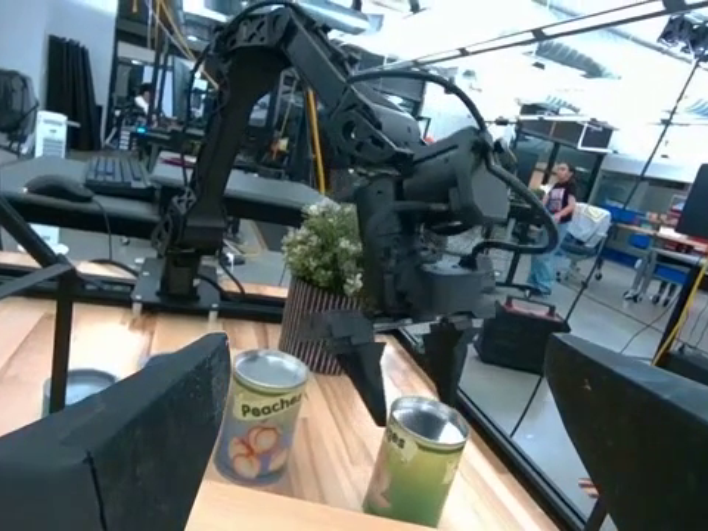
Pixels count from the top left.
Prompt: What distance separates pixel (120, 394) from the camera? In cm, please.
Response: It's 7.3 centimeters away.

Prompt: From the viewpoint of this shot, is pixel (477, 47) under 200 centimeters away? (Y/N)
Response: N.

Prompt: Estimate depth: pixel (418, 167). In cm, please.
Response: Approximately 39.8 centimeters.

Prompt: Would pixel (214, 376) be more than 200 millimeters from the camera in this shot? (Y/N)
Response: N.

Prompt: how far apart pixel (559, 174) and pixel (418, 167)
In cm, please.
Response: They're about 414.2 centimeters apart.

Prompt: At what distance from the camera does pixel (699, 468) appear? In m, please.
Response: Roughly 0.067 meters.

